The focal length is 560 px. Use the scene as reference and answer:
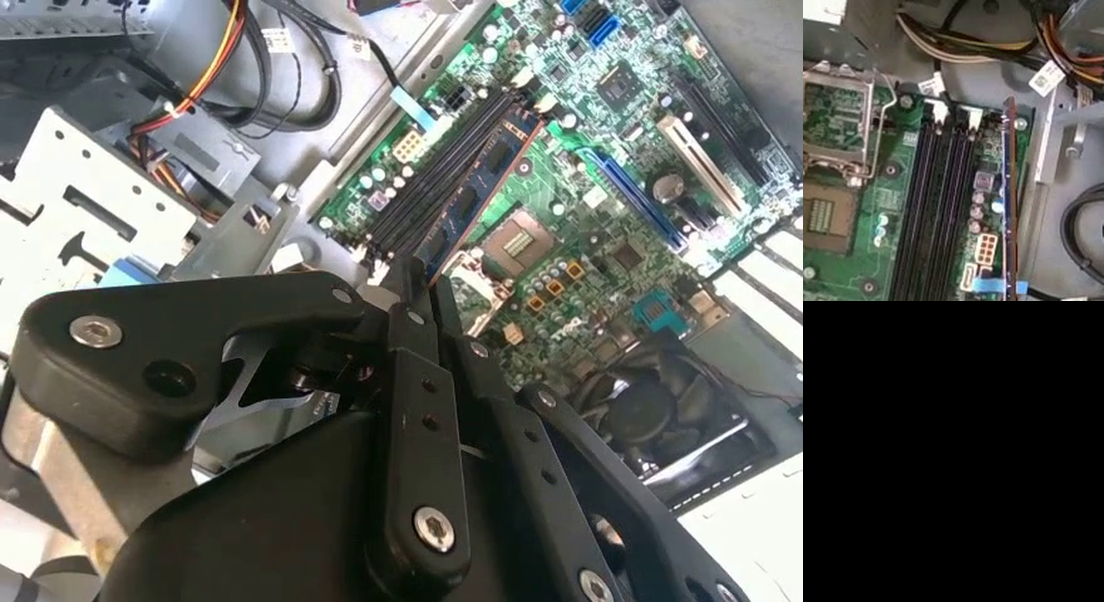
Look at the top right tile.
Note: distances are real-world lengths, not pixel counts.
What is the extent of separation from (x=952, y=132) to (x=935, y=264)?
82 millimetres

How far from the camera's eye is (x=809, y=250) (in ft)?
1.16

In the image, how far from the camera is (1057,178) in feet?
1.20

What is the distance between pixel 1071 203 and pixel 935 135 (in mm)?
98

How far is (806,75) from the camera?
328mm

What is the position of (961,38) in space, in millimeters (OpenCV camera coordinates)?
(5, -69, 350)

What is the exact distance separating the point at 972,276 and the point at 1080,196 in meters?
0.09

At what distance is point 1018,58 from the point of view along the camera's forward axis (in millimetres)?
347

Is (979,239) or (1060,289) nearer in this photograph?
(979,239)

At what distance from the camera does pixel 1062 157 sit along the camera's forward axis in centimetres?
36.4

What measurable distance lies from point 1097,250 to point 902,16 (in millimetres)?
194

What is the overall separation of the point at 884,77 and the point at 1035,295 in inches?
6.38

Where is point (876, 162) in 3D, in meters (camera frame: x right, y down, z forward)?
(-0.047, 0.007, 0.343)

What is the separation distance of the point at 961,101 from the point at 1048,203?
0.09m

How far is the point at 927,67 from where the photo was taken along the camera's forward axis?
360mm

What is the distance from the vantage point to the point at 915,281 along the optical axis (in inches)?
13.63

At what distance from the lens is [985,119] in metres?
0.35

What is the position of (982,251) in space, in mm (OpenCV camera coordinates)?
(18, 62, 341)

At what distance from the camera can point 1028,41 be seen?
1.140 ft
